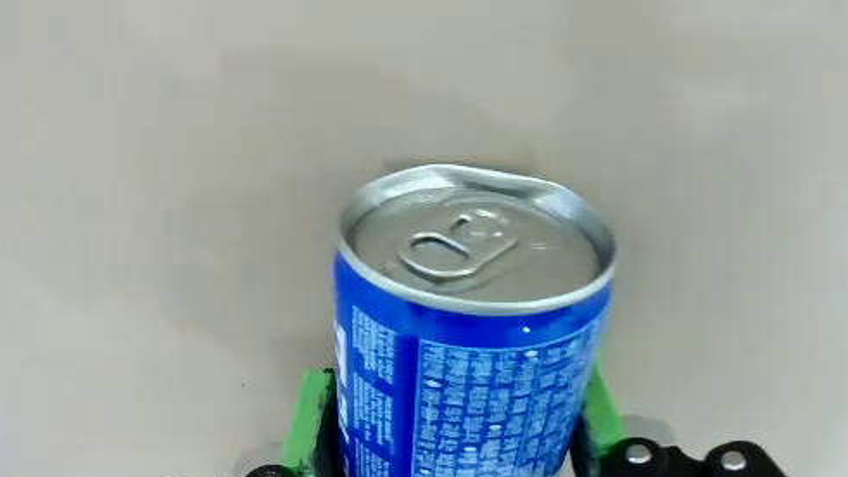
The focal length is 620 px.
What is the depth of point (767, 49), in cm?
12.4
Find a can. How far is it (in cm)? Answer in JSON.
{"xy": [475, 270], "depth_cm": 10.2}
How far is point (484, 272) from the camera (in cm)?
10.2
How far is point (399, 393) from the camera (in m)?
0.103
